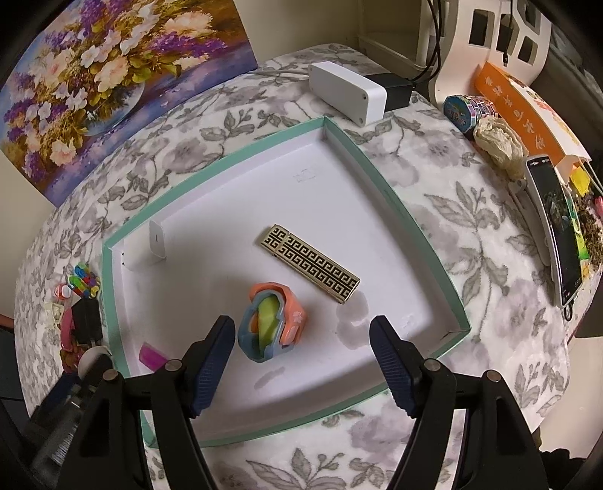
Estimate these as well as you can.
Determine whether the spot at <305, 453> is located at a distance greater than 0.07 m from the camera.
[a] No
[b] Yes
[b]
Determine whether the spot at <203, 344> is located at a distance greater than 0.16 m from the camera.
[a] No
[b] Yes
[a]
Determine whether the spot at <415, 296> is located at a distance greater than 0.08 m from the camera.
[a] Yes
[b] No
[a]
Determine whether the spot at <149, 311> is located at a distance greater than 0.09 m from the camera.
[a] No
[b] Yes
[b]
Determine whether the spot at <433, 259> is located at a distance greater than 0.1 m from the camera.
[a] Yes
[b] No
[a]
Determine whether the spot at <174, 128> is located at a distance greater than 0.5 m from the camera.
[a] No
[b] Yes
[a]
